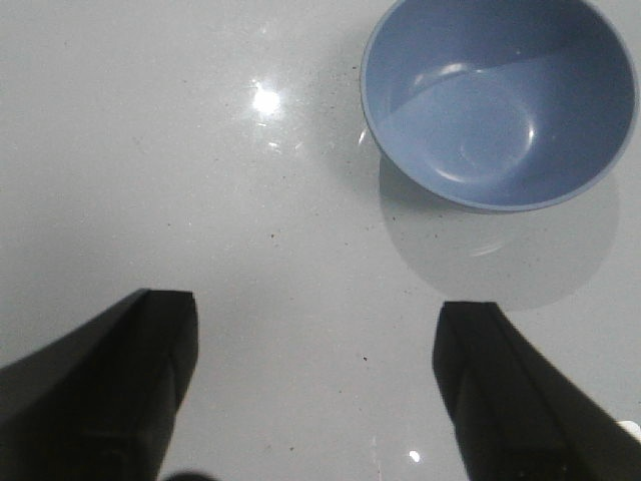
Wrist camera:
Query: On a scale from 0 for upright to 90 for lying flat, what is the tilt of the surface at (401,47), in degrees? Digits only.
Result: 21
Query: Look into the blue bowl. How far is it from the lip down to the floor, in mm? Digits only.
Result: 55
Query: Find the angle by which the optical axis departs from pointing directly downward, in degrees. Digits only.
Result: 14
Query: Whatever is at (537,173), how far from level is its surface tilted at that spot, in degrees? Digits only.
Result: 61
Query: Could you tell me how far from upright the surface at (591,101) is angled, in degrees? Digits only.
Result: 24
